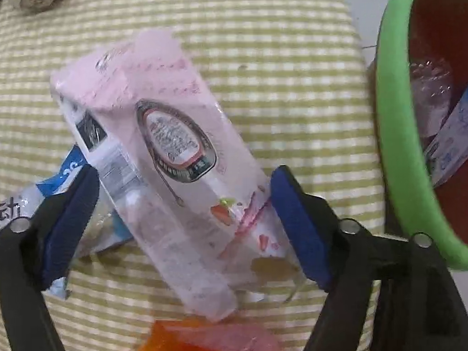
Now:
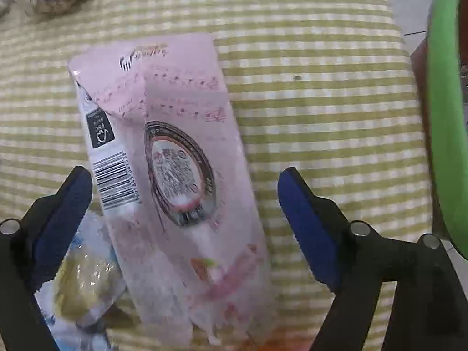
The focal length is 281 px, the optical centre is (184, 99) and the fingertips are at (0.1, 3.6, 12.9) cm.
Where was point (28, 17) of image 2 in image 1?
[15, 11]
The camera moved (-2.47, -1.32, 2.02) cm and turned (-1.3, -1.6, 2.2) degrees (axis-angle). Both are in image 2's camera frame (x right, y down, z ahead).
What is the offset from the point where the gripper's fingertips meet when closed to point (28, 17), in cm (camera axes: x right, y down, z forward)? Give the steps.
In image 1: (15, 11)
Lens distortion: too large to triangulate
Depth by eye: about 22.0 cm
Right of the camera: about -14.3 cm
Down from the camera: about -7.5 cm
From the fingertips = (right, down, depth) - fingertips = (-14.3, -7.5, 22.0) - (0.1, 3.6, 12.9) = (-14.4, -11.1, 9.1) cm
Is that point where the fingertips would close? no
